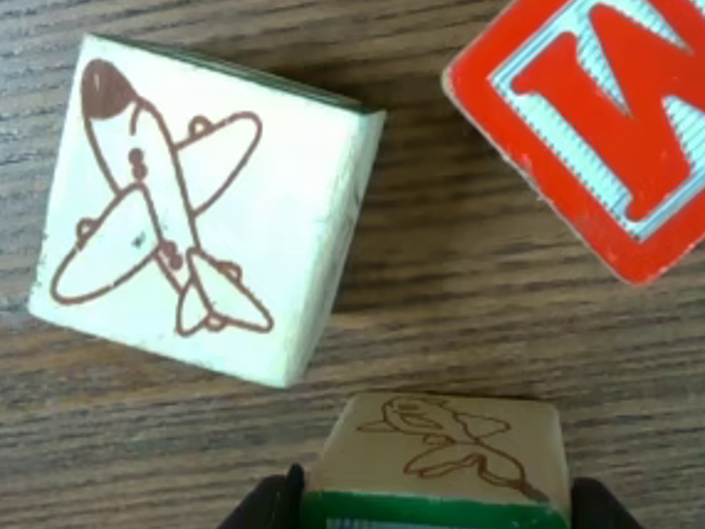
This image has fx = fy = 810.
Query: To make the red-edged block at (x=654, y=77)'s bounding box enclose the wooden block at (x=213, y=154) as well, do you extend it on the left or right side? Answer in JSON.
Result: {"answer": "left"}
Query: Which direction, right or left, is a sideways-moving arm going if it passes over the wooden block at (x=213, y=154) before the red-edged block at (x=654, y=77)? Answer in JSON.
Result: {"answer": "right"}
